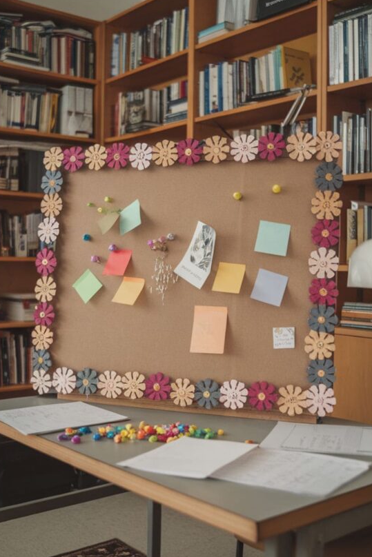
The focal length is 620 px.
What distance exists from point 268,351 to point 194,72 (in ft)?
6.31

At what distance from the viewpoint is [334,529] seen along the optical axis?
100cm

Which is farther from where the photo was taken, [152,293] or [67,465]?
[67,465]

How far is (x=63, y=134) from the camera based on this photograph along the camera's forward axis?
3545 mm

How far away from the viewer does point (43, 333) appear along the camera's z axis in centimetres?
176

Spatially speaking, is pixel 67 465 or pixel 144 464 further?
pixel 67 465

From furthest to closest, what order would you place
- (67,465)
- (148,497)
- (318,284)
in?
(67,465) > (318,284) > (148,497)

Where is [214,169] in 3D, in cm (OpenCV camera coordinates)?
(7, -28, 161)

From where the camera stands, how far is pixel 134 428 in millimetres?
1416

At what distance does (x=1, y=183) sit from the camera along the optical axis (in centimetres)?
327

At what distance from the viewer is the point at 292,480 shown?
1053 mm

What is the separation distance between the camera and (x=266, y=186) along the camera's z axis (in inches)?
60.6

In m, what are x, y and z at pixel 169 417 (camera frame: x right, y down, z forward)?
(-0.04, 0.34, 1.53)

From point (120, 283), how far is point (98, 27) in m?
2.47

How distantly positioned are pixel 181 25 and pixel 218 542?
2505mm

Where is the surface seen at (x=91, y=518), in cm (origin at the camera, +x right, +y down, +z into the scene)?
(-42, 106, 273)

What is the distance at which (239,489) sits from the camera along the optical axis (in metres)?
1.03

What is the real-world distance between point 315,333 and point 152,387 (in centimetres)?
45

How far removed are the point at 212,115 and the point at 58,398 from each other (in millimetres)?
1689

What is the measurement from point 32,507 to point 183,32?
97.5 inches

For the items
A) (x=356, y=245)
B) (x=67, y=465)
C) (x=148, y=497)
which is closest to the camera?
(x=148, y=497)

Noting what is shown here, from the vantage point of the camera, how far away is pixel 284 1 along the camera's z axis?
2594 mm

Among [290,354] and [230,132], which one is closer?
[290,354]
